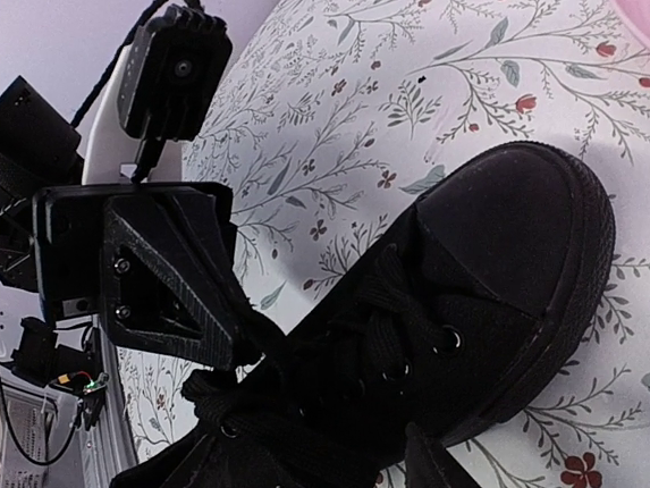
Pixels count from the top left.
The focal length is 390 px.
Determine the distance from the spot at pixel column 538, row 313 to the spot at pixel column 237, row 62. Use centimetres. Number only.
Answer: 65
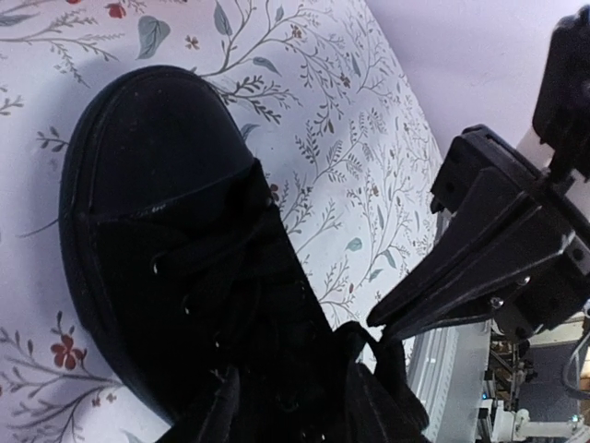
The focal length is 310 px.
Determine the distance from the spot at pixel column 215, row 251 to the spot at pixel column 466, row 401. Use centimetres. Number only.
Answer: 64
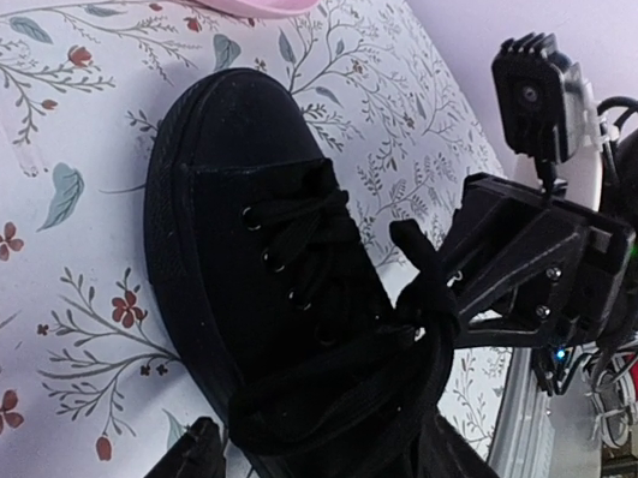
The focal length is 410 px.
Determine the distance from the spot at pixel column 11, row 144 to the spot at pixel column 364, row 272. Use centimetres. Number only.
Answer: 14
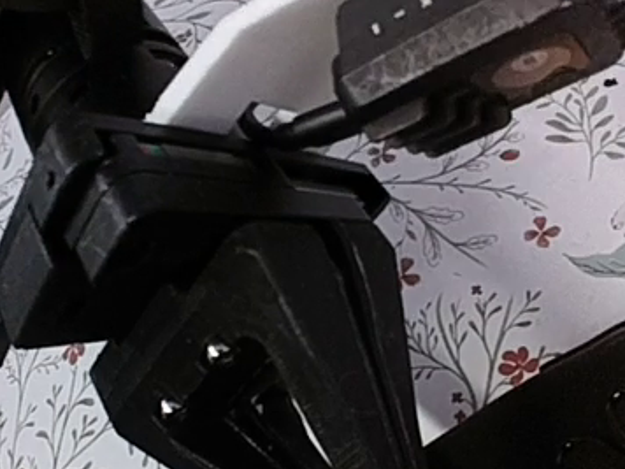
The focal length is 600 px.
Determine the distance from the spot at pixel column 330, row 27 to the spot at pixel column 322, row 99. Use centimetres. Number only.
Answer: 2
